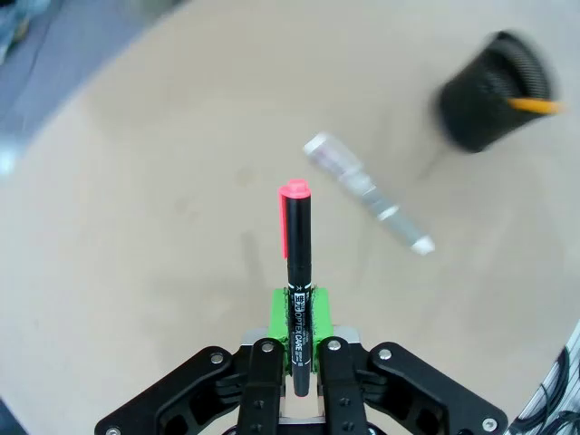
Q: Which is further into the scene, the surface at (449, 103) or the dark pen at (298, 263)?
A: the surface at (449, 103)
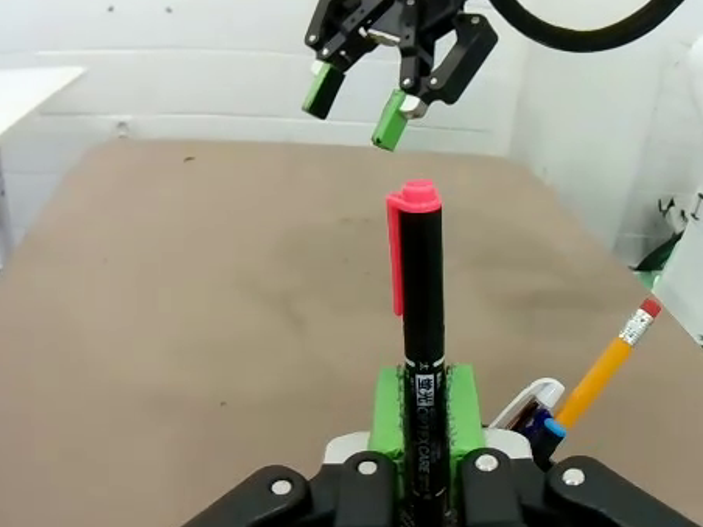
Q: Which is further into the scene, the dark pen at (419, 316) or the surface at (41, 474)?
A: the surface at (41, 474)
